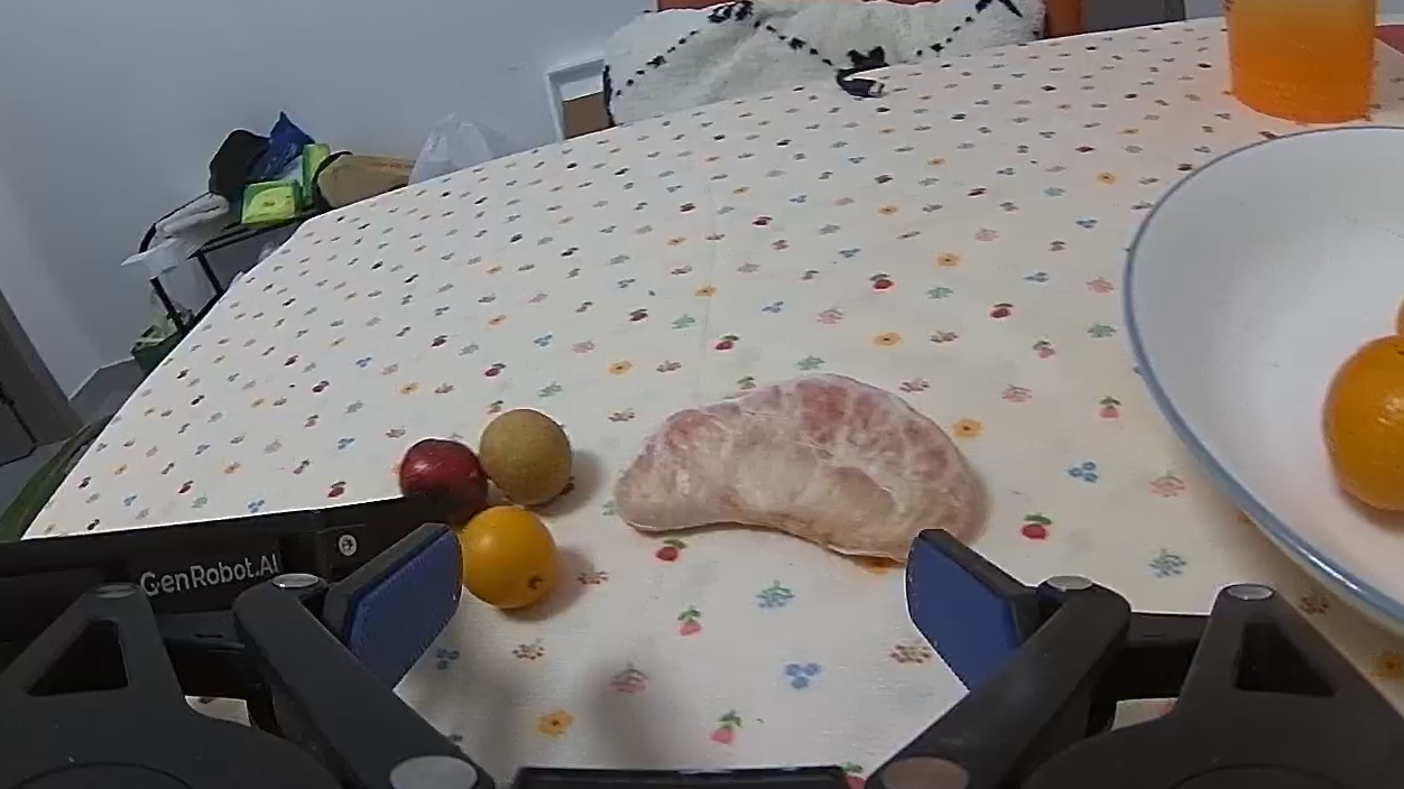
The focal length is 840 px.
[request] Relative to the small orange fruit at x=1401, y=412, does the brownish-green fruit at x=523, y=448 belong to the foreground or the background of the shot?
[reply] The background
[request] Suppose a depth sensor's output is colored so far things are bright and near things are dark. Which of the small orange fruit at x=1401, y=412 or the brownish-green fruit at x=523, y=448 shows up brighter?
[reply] The brownish-green fruit
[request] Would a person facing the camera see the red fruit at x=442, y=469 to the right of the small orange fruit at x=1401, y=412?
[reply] Yes
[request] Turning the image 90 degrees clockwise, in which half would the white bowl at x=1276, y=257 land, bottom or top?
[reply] Bottom
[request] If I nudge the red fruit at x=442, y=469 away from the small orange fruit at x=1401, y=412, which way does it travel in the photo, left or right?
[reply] Left
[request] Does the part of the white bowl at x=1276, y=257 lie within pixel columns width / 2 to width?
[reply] Yes
